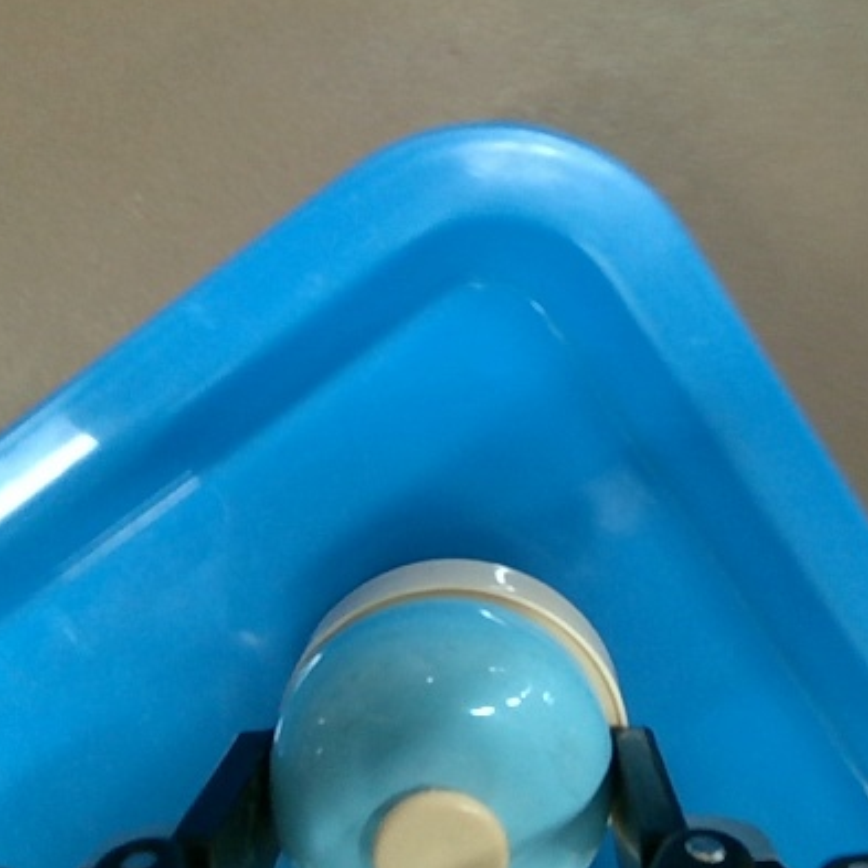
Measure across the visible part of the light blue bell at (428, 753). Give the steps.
Physical span ~ 5.4 cm
Opposite edges: (272, 743), (609, 766)
Apparent span = sqrt((609 - 272)**2 + (766 - 743)**2) = 338 px
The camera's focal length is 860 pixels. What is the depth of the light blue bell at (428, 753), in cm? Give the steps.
Distance from the camera = focal length * physical span / apparent span = 860 * 5.4 / 338 = 13.7 cm
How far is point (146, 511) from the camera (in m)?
0.16
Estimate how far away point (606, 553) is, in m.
0.17
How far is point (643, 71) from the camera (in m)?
0.16
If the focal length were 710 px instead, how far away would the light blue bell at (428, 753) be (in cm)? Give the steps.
Distance from the camera = focal length * physical span / apparent span = 710 * 5.4 / 338 = 11.3 cm
